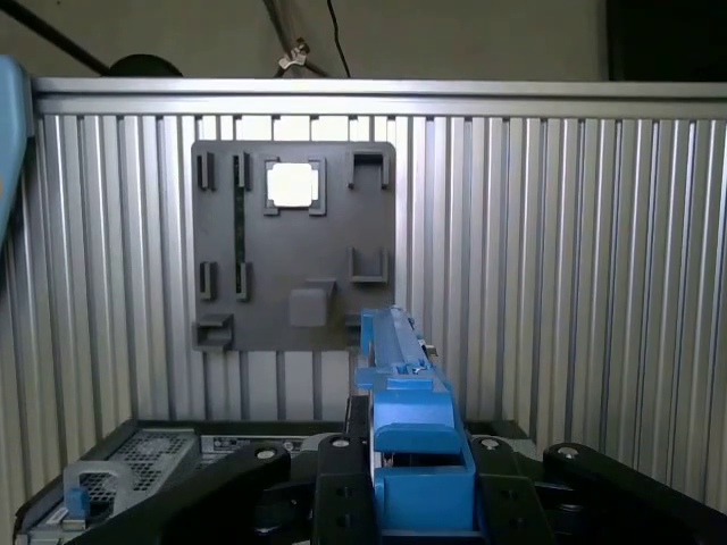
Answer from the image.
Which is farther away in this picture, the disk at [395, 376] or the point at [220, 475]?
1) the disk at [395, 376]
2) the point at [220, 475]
1) the disk at [395, 376]

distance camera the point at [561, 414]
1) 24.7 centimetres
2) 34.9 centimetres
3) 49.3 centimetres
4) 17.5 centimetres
3) 49.3 centimetres

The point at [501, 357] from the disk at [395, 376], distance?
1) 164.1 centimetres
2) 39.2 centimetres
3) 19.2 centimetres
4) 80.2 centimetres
2) 39.2 centimetres

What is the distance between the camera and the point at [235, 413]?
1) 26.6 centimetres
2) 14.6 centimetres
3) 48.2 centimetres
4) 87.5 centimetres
3) 48.2 centimetres

